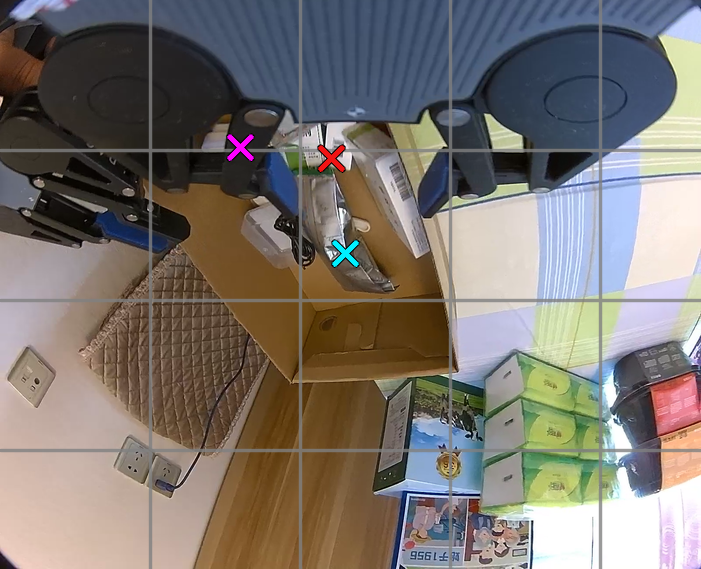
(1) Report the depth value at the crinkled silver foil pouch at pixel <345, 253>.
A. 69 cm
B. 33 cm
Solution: B.
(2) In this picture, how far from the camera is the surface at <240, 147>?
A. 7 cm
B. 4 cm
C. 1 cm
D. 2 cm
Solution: A.
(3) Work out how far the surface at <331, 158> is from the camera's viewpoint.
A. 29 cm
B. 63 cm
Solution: A.
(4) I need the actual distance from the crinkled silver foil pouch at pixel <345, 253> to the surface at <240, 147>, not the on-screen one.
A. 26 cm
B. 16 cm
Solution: A.
